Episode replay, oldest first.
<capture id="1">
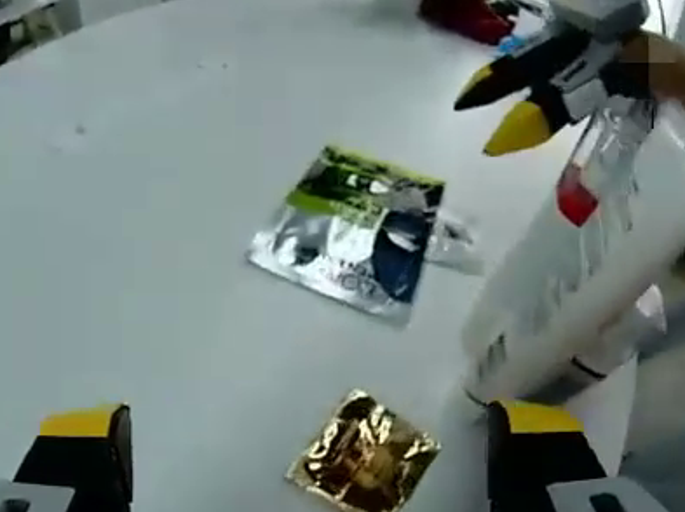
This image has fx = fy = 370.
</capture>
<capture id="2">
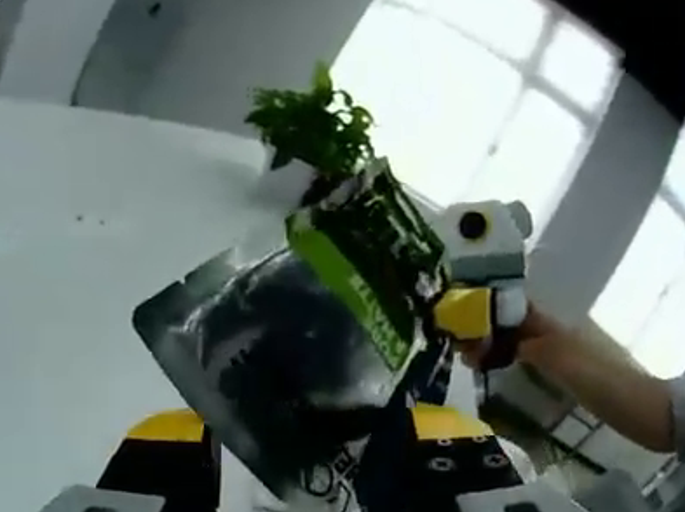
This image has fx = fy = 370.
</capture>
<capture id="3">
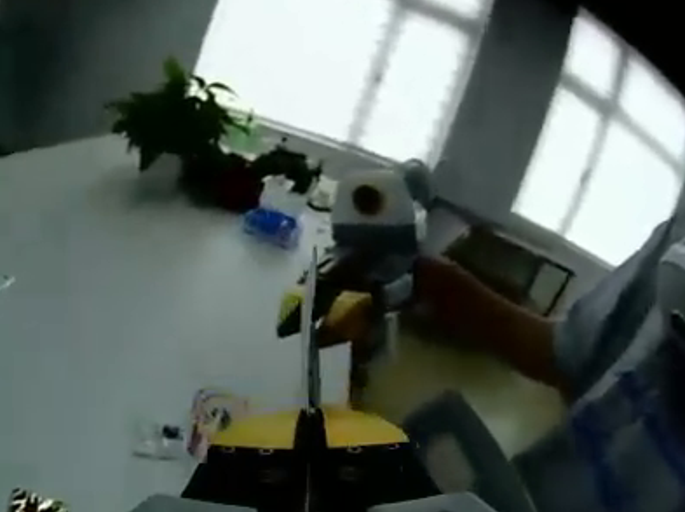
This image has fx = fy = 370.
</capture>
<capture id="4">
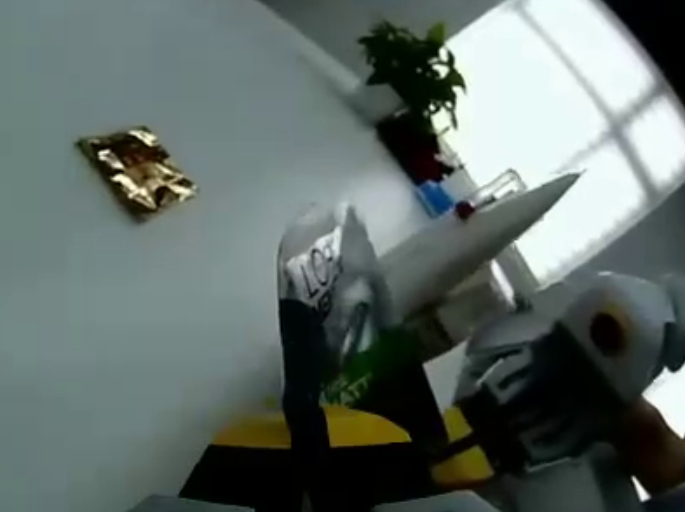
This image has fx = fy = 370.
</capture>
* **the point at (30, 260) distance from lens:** 110 millimeters
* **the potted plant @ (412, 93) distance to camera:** 972 millimeters
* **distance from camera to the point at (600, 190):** 1985 millimeters
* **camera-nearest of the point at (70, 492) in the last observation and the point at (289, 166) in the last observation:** the point at (70, 492) in the last observation
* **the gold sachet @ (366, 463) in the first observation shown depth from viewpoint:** 174 millimeters
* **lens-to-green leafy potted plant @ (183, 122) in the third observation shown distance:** 902 millimeters
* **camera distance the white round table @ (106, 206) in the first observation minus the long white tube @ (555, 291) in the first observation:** 135 millimeters
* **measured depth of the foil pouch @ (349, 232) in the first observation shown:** 277 millimeters
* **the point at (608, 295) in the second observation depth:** 2076 millimeters
